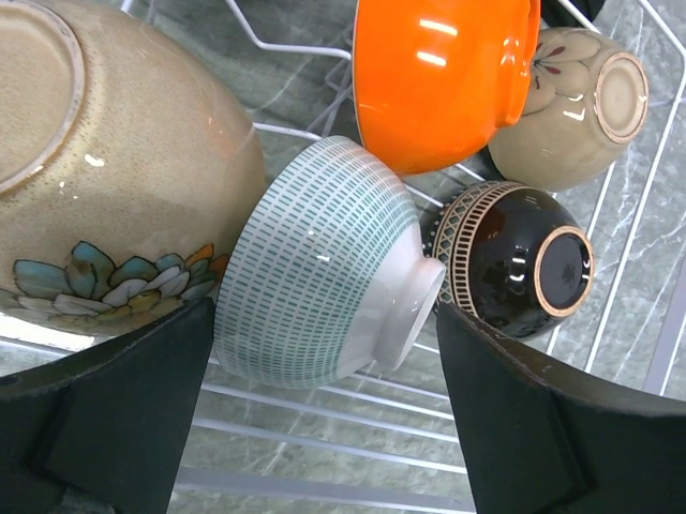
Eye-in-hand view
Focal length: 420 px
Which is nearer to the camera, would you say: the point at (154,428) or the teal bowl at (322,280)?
The point at (154,428).
